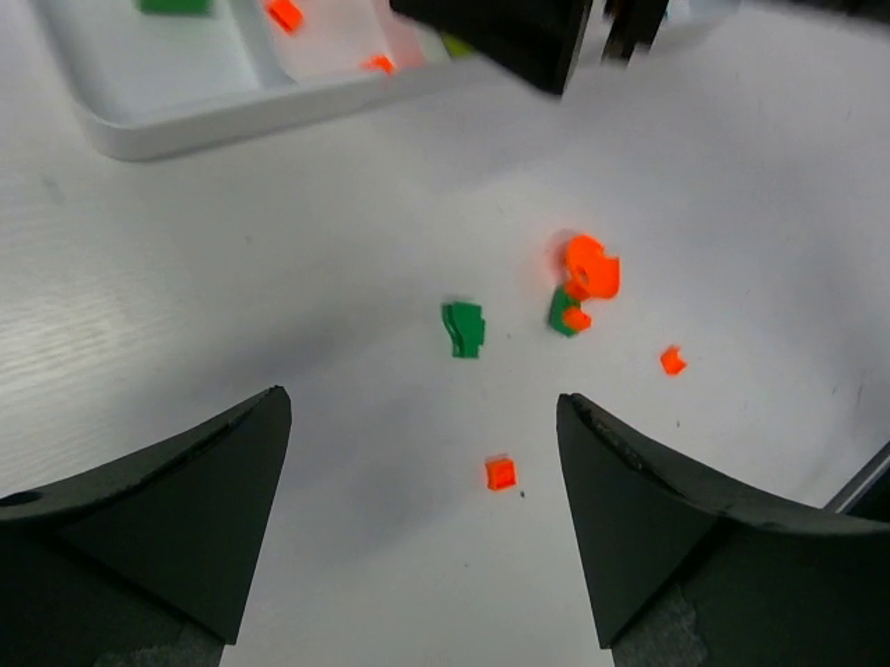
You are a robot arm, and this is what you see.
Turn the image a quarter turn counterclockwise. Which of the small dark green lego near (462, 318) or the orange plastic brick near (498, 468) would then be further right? the orange plastic brick
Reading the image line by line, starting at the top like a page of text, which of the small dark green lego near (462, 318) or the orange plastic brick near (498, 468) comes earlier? the small dark green lego
